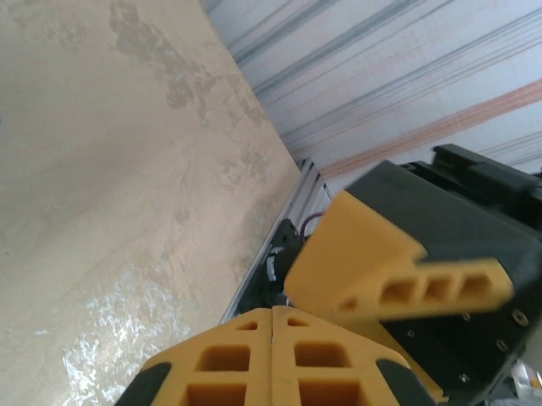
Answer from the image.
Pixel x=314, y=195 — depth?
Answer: 701 mm.
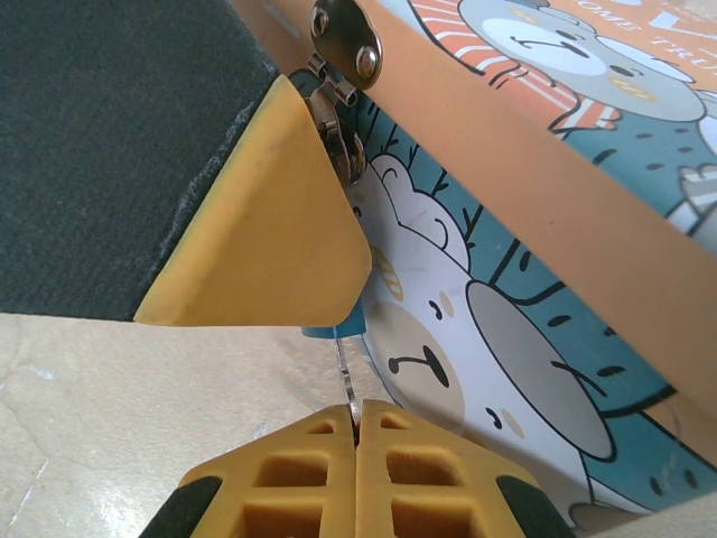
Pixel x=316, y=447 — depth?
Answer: 73 mm.
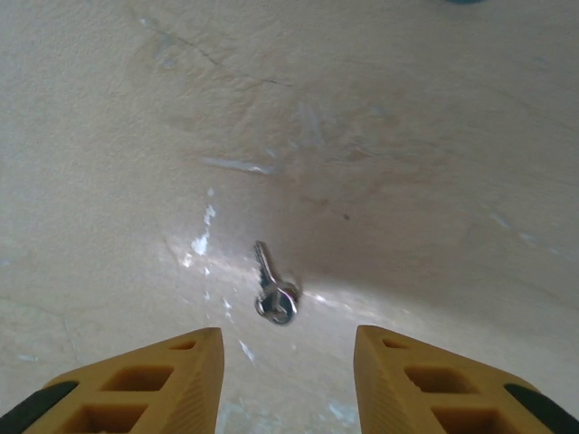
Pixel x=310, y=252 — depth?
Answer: 120 mm.
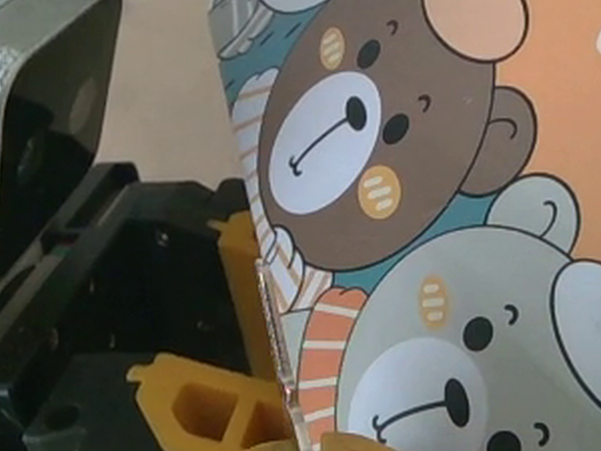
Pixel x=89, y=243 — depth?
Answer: 166 mm.
